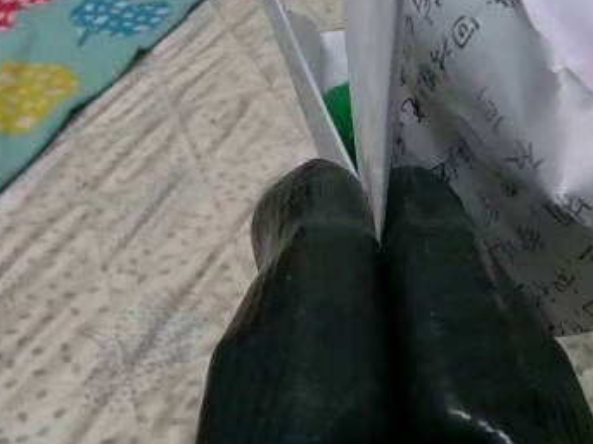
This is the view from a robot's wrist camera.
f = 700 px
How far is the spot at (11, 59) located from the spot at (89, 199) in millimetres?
273 millimetres

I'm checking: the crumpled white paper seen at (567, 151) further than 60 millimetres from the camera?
Yes

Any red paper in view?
No

